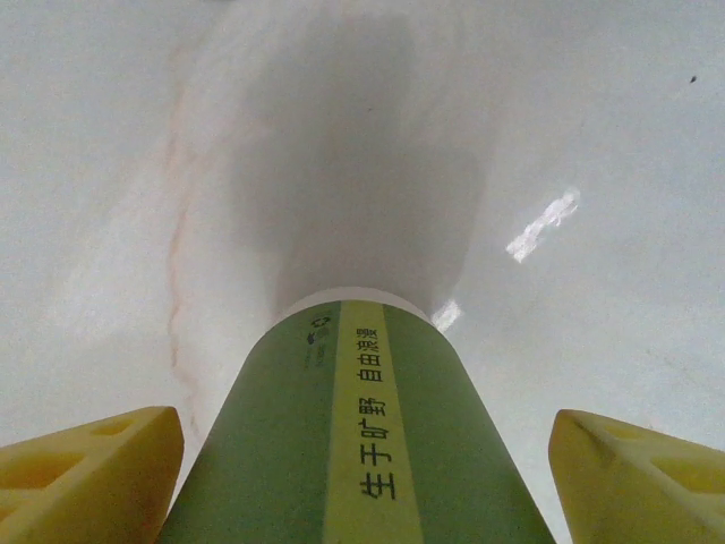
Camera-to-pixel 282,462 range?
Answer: 2.6 in
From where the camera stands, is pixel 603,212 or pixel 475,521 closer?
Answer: pixel 475,521
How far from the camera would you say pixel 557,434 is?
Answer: 3.6 in
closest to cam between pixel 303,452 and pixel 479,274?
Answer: pixel 303,452
